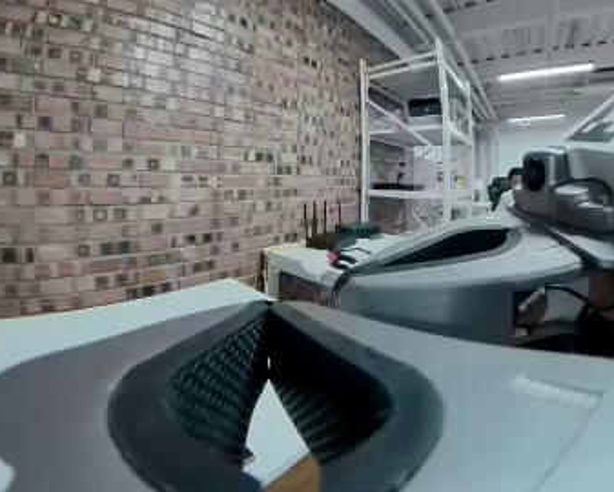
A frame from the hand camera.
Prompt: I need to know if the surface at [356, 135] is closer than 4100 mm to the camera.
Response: yes

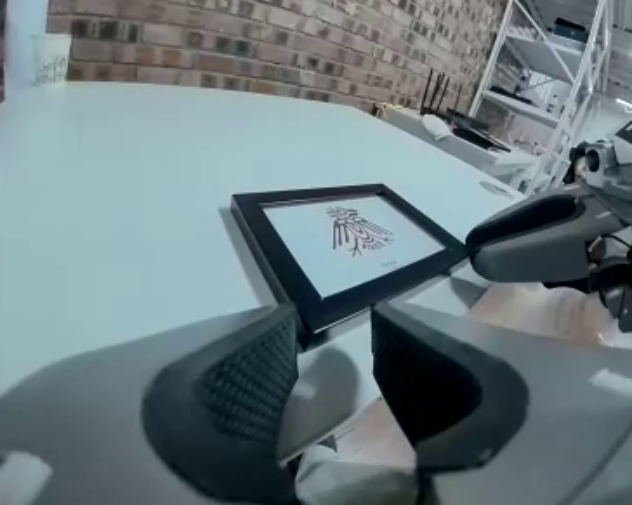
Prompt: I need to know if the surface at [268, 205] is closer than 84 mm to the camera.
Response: no

